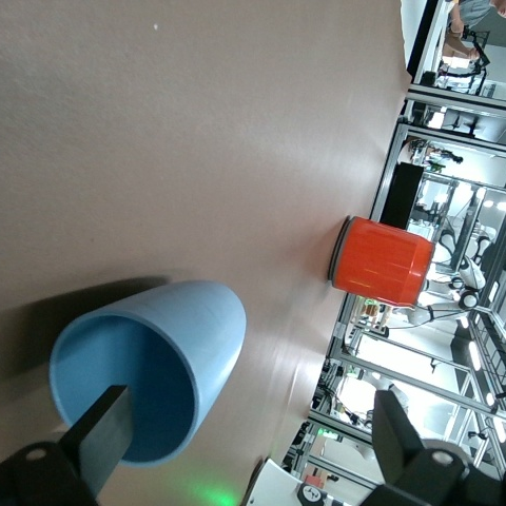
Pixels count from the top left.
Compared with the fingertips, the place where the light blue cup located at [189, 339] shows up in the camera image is higher.
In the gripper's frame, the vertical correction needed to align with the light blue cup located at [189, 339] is 0.02 metres up.
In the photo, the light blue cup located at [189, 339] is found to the left of the gripper.
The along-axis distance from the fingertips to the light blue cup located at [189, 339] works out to 0.03 metres.
